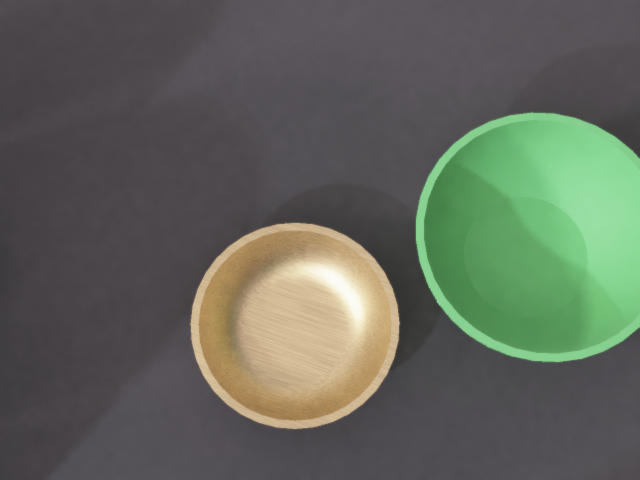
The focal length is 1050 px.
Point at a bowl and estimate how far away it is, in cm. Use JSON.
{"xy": [295, 325], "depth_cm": 41.7}
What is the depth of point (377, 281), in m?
0.407
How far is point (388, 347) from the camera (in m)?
0.399
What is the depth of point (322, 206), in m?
0.434
